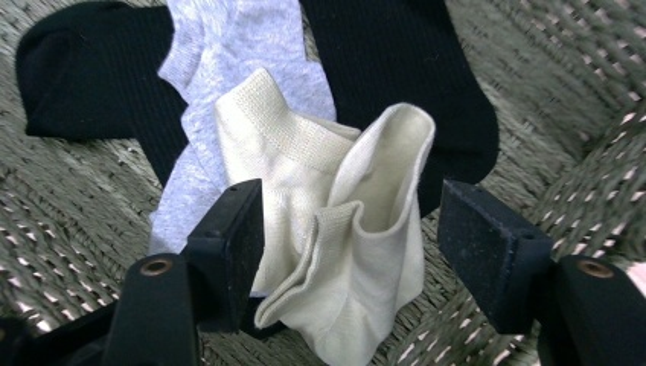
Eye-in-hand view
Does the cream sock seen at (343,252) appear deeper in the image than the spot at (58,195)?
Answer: No
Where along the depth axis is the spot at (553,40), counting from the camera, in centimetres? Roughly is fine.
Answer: 17 centimetres or so.
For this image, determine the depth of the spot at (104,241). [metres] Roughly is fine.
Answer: Its depth is about 0.18 metres.
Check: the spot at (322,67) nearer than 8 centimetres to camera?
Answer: No
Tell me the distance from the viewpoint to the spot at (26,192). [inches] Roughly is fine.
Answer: Looks like 7 inches.
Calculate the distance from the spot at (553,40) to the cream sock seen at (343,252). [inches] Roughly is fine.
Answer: 6 inches or so.
